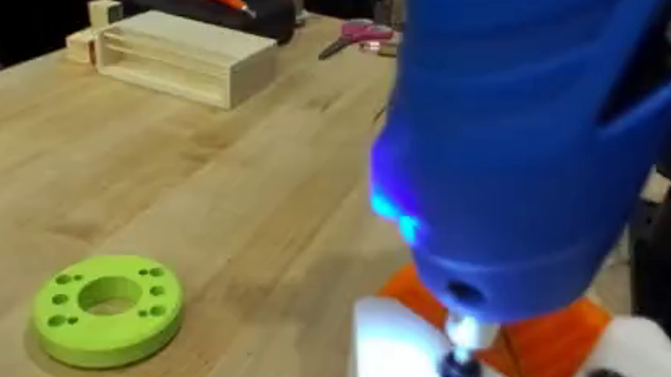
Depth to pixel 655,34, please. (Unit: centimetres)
about 9.9 cm
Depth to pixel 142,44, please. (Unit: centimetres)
about 69.6 cm
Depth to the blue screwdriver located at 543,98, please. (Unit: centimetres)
about 10.2 cm
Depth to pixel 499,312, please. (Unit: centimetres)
about 13.2 cm
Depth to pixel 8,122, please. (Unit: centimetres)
about 58.5 cm
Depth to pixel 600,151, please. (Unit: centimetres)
about 10.4 cm
